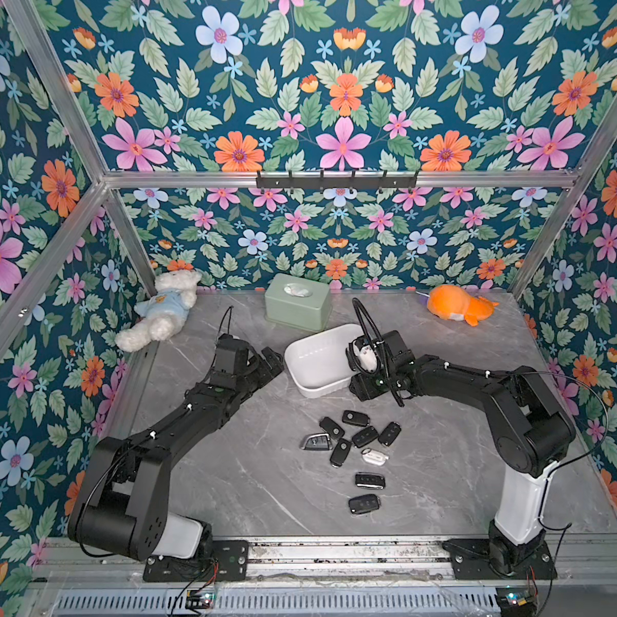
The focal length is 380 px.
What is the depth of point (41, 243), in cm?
77.3
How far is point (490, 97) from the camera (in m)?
0.81
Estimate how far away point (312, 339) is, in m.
1.04
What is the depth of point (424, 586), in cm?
72.3
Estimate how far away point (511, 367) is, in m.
1.05
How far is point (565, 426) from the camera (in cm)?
53.0
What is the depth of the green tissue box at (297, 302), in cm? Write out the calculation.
True span ≈ 19.6 cm
Edge pixels: (264, 296), (330, 307)
Span in the image = sqrt((330 - 264)^2 + (307 - 296)^2) = 67 px
Depth = focal length * true span / span in the image = 380 * 19.6 / 67 = 111.2 cm
